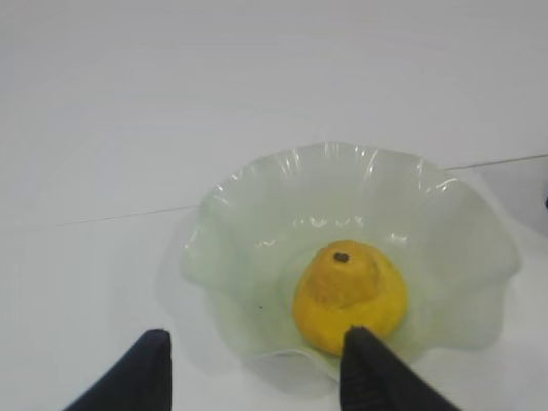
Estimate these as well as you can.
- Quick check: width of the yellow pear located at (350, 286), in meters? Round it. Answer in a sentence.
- The width of the yellow pear located at (350, 286) is 0.07 m.
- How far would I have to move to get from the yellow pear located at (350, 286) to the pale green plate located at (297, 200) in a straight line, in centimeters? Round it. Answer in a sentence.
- Between the yellow pear located at (350, 286) and the pale green plate located at (297, 200), the distance is 14 cm.
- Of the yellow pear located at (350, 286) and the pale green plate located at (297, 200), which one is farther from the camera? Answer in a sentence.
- Out of the pale green plate located at (297, 200) and the yellow pear located at (350, 286), the one further from the camera is the pale green plate.
